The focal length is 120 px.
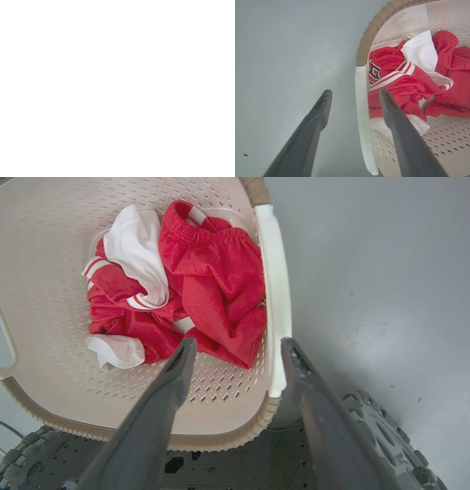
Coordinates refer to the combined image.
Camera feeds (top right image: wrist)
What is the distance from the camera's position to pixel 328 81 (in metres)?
0.282

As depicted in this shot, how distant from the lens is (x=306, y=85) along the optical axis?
282mm

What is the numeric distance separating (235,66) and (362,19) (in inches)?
12.17

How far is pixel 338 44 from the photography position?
27.1cm

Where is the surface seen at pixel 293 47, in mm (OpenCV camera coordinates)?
(-132, -92, 270)

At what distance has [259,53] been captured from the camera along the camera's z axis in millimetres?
271

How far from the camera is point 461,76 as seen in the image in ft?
0.737

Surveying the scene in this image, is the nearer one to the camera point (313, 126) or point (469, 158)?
point (313, 126)

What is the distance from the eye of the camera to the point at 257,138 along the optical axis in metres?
0.299

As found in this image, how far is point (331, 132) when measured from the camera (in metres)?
0.306

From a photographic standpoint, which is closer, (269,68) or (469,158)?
(469,158)

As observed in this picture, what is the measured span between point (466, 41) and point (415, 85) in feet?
0.521

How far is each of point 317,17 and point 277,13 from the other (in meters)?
0.085

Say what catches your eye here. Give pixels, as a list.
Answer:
- white handles (360, 98)

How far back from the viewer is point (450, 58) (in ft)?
0.744

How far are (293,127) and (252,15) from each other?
265 mm

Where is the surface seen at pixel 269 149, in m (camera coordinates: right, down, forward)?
(-0.203, 0.150, 0.301)

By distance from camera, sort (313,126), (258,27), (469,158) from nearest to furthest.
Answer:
(313,126), (469,158), (258,27)
